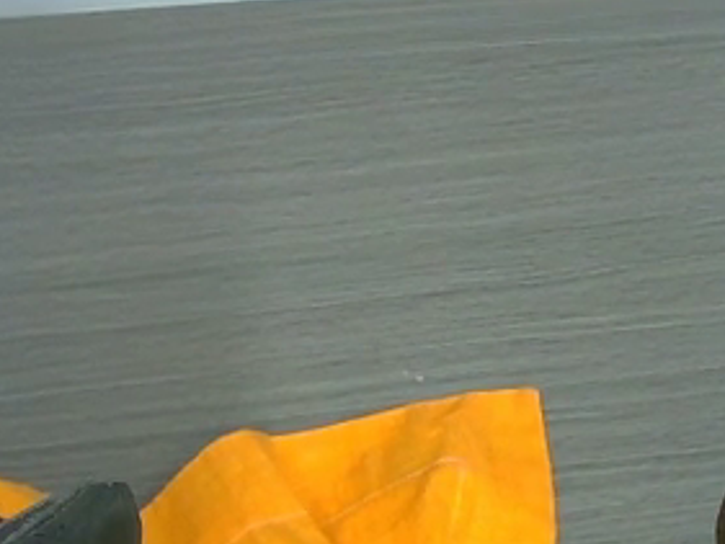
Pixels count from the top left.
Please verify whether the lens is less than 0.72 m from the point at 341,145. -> yes
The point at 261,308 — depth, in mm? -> Estimated at 465 mm.
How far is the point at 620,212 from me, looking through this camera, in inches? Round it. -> Close to 19 in.
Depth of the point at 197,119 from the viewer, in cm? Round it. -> It's about 52 cm away.
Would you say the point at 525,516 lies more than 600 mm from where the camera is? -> no
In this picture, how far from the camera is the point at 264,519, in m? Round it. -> Maybe 0.38 m.
